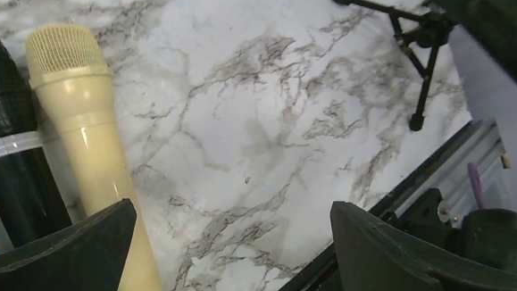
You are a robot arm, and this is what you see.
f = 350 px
Operator: Compute the lateral displacement of the microphone seen at x=70, y=71 from the center of the fingertips.
Robot: Maybe 9.7 cm left.
Operator: what's the forward distance to the microphone seen at x=70, y=71 from the fingertips along the gripper's pointing direction
Robot: That'd be 8.9 cm.
Operator: What lateral offset separates the small black tripod stand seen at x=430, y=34 from the gripper's fingertips?
Robot: Close to 20.7 cm right.
